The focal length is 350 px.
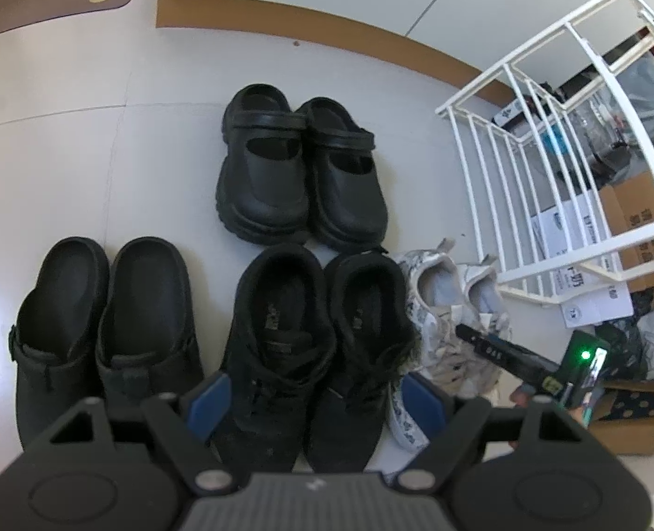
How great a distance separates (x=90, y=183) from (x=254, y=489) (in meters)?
0.48

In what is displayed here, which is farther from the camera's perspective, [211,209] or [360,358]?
[211,209]

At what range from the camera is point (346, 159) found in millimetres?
448

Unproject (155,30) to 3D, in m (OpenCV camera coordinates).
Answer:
(-0.323, -0.469, 0.496)

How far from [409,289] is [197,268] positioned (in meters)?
0.27

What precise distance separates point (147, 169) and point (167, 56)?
0.26m

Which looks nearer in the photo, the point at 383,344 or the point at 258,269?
the point at 258,269

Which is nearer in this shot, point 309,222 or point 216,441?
point 216,441

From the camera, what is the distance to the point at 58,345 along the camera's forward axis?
28.9cm

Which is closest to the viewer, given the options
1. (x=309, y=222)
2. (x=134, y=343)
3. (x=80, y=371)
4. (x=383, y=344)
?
(x=80, y=371)

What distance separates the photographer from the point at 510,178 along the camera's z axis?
749mm

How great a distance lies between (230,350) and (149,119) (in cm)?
37.1

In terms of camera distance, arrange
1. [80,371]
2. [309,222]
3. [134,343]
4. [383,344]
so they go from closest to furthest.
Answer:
1. [80,371]
2. [134,343]
3. [383,344]
4. [309,222]

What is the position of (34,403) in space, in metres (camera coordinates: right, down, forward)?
(-0.288, 0.128, 0.228)

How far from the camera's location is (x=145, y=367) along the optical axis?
10.67 inches

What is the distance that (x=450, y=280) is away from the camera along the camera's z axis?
1.500ft

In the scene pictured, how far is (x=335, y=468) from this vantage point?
1.190 feet

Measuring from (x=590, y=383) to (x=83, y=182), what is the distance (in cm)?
66.2

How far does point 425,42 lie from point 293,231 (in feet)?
1.85

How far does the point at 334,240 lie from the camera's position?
0.45m

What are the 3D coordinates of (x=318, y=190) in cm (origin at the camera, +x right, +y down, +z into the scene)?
(-1.1, -9.9, 44.6)

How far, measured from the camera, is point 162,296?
1.181 ft

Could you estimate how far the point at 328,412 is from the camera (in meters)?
0.36
